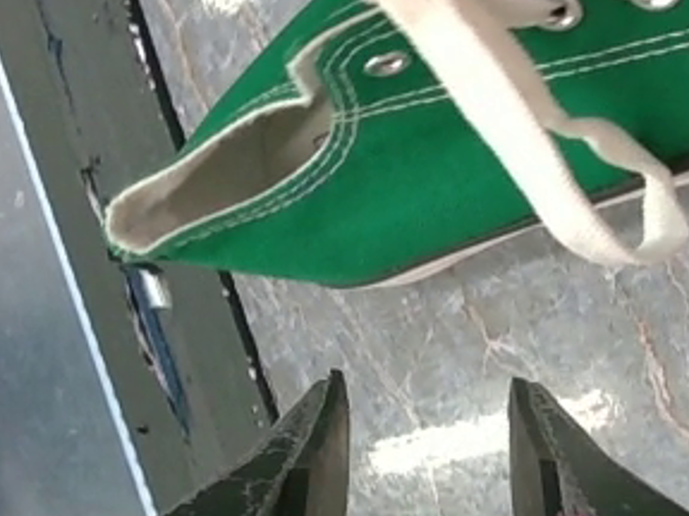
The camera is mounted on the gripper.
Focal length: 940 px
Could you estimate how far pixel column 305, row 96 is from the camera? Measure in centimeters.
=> 20.6
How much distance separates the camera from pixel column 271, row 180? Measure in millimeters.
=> 235
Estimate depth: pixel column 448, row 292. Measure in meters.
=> 0.270
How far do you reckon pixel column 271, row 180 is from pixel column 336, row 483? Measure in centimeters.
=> 12.1
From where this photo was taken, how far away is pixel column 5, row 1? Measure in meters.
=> 0.446
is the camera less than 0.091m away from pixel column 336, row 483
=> No.
